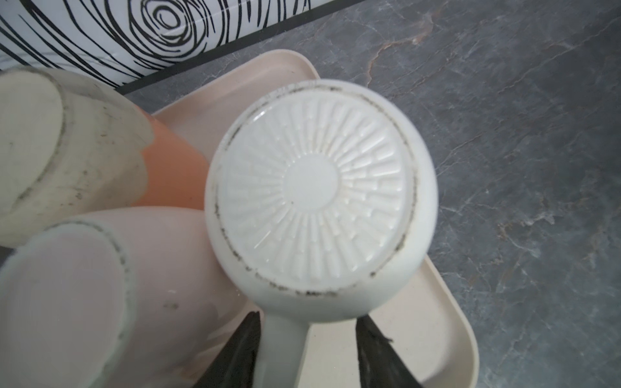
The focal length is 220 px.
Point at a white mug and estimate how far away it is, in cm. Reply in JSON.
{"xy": [312, 201], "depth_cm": 7.9}
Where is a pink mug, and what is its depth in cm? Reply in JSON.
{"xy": [67, 295], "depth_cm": 6.5}
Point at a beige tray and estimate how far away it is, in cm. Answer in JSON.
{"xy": [403, 319], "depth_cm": 14.3}
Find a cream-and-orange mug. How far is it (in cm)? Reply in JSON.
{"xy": [67, 151], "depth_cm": 9.1}
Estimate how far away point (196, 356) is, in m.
0.09
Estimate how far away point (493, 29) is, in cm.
18.6
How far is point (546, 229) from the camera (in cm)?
14.8
